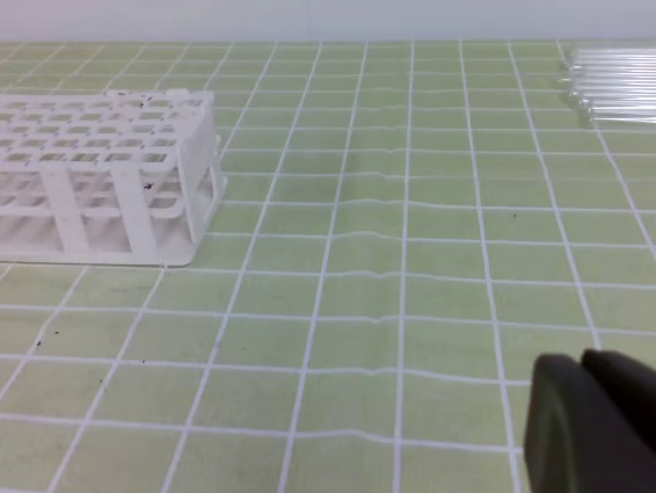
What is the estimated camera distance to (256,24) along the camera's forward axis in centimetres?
74.0

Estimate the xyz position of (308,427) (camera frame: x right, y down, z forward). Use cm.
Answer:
(-0.8, 7.9, 30.8)

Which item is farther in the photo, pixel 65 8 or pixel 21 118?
pixel 65 8

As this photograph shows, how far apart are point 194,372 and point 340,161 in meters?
0.23

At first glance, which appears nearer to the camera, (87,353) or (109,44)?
(87,353)

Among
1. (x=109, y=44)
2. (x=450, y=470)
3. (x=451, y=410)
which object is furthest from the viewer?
(x=109, y=44)

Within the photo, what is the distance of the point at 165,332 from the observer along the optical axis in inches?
14.36

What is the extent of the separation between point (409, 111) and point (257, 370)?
313mm

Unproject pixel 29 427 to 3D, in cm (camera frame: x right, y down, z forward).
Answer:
(-13.4, 8.1, 31.4)

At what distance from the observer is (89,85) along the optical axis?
0.66 meters

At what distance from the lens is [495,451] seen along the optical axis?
0.29 meters

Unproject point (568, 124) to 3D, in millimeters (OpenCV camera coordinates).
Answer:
(184, -93, 550)

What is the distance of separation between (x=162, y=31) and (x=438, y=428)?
58.9 centimetres

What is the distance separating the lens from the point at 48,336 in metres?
0.36

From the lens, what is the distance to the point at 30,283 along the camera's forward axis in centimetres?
40.5

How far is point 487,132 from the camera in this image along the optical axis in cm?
54.3

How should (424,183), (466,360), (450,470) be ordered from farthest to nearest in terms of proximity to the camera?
(424,183)
(466,360)
(450,470)

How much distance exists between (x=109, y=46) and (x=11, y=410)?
51.6 cm

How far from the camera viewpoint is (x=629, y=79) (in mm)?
620

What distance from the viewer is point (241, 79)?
65.5 centimetres

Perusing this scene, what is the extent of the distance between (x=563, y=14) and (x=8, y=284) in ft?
1.86

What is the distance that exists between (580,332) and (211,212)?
23.3cm
